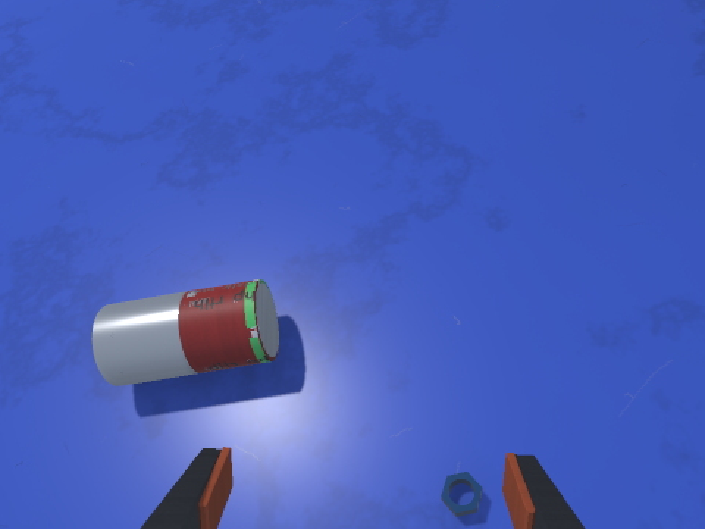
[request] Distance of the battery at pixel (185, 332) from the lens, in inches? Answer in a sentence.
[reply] The battery at pixel (185, 332) has a depth from the camera of 6.9in.
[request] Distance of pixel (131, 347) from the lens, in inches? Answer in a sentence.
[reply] Pixel (131, 347) has a depth from the camera of 6.9in.
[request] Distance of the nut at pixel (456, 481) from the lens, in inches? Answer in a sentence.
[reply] The nut at pixel (456, 481) has a depth from the camera of 6.1in.
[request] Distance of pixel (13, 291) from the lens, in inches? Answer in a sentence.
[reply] Pixel (13, 291) has a depth from the camera of 9.0in.
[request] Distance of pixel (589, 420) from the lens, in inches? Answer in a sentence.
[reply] Pixel (589, 420) has a depth from the camera of 6.4in.
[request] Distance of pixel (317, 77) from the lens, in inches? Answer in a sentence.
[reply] Pixel (317, 77) has a depth from the camera of 10.7in.
